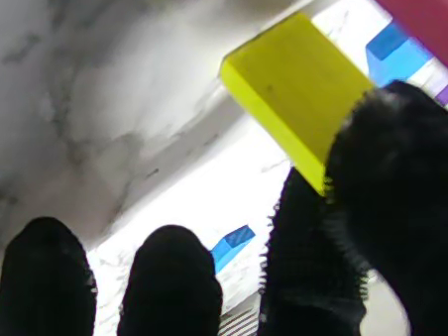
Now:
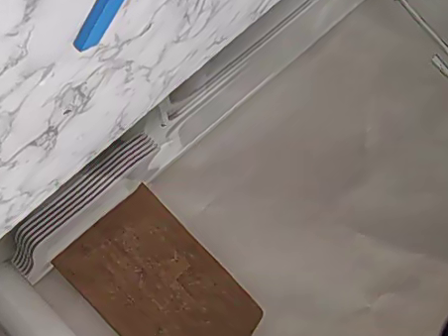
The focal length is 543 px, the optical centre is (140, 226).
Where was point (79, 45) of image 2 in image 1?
hidden
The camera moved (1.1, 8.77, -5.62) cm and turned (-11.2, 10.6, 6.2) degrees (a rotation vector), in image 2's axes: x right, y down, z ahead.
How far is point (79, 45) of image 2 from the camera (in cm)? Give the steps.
In image 1: hidden, so can't triangulate
Estimated depth ≈ 33.4 cm
